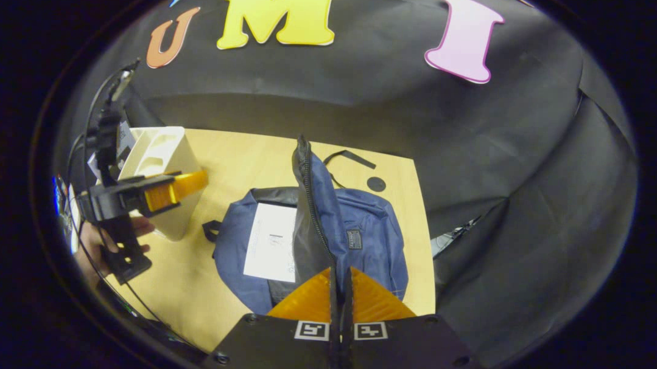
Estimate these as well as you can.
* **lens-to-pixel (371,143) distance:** 61.6 cm.
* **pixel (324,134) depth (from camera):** 61.5 cm.
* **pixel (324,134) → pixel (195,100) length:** 51.1 cm.
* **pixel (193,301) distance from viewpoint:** 28.9 cm.
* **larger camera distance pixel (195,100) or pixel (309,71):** Pixel (195,100).
